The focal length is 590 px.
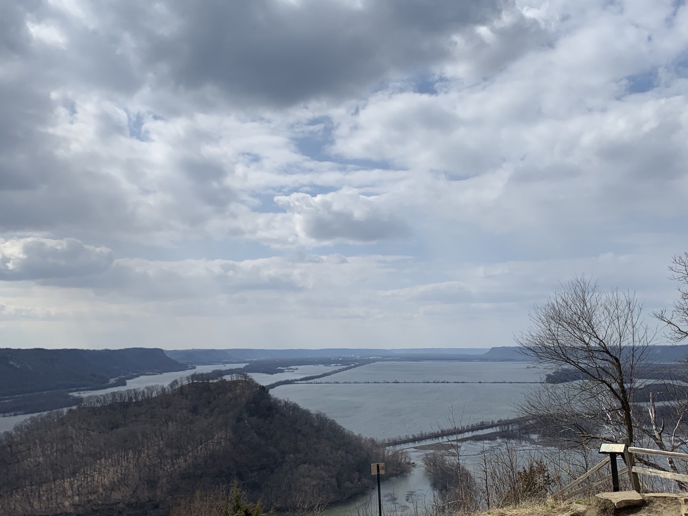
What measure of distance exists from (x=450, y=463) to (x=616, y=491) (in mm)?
43807

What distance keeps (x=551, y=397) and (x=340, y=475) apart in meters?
50.9

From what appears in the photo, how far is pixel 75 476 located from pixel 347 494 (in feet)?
119

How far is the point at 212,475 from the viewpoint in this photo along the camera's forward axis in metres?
73.2

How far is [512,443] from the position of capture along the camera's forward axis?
1882 inches

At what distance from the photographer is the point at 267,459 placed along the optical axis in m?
75.0

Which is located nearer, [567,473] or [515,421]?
[567,473]

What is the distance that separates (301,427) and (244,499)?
1737cm

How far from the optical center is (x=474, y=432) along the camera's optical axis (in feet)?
245

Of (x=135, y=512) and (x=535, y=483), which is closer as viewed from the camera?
(x=535, y=483)

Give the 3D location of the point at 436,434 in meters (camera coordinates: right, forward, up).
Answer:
(12.28, 76.87, -23.48)

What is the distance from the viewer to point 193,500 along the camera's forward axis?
5439 centimetres

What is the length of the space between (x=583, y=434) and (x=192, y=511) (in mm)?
34585

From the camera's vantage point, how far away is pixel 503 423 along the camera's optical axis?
71.0m

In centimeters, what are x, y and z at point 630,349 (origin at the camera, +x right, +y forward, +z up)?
(1025, 2051, -328)

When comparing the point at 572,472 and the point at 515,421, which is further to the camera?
the point at 515,421

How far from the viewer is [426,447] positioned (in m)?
75.5

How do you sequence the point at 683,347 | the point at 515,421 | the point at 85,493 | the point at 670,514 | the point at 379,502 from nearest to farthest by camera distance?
the point at 670,514, the point at 379,502, the point at 683,347, the point at 515,421, the point at 85,493

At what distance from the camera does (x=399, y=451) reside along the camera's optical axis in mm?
69945

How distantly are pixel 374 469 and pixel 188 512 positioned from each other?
3798 centimetres

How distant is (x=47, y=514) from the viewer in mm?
66900

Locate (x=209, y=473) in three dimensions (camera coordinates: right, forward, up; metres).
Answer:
(-16.67, 73.26, -27.01)

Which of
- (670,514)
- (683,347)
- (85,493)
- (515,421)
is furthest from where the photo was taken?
(85,493)
